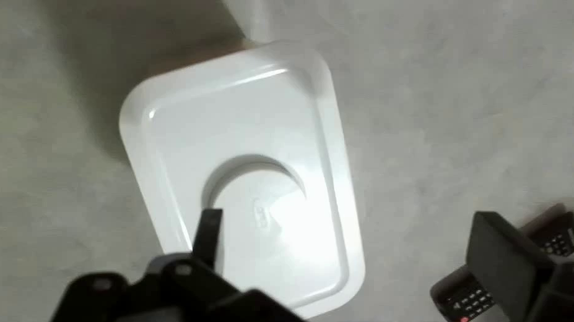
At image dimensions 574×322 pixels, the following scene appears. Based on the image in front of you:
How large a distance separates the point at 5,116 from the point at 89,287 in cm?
30.1

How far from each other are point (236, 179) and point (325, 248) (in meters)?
0.069

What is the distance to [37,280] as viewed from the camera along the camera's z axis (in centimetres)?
39.1

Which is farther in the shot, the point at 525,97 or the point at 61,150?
the point at 525,97

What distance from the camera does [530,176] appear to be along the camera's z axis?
48.4 centimetres

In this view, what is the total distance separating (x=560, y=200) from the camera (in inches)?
19.91

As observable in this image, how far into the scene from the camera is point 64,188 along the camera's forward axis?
1.214 ft

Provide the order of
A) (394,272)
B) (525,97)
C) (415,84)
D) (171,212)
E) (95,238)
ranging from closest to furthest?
(171,212) → (95,238) → (415,84) → (525,97) → (394,272)

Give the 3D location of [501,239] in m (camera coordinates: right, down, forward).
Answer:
(0.065, 0.024, 0.141)

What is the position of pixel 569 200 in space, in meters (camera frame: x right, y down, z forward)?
(0.307, 0.044, 0.509)

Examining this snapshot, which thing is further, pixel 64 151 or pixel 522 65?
pixel 522 65

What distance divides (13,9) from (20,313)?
262 mm

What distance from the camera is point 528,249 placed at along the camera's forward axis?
131 millimetres

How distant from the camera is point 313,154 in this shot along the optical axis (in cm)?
23.4

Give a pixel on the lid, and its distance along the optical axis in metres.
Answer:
(240, 125), 0.220 metres

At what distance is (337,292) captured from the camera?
269 mm

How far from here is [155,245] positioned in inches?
16.02
